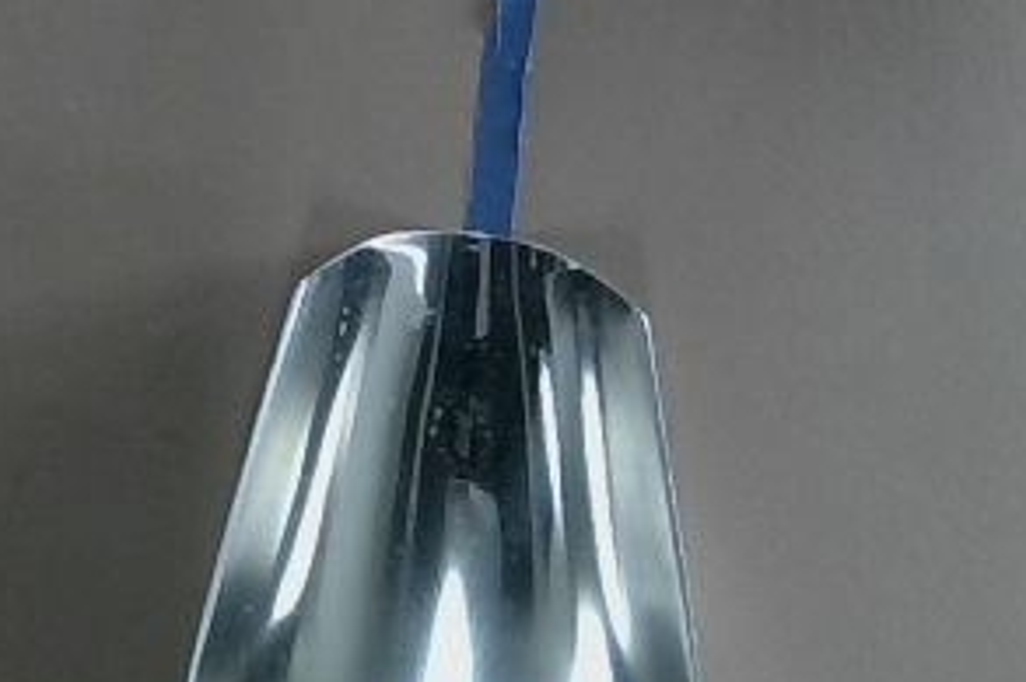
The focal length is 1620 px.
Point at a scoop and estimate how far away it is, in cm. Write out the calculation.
Pixel: (442, 666)
Opposite edges: (214, 584), (691, 679)
Size in pixels = √((691 − 214)² + (679 − 584)²) = 486 px
True size ≈ 9.4 cm
Distance = focal length × true size / size in pixels = 1620 × 9.4 / 486 = 31.3 cm
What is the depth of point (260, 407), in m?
0.324
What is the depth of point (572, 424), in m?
0.319
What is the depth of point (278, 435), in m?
0.322
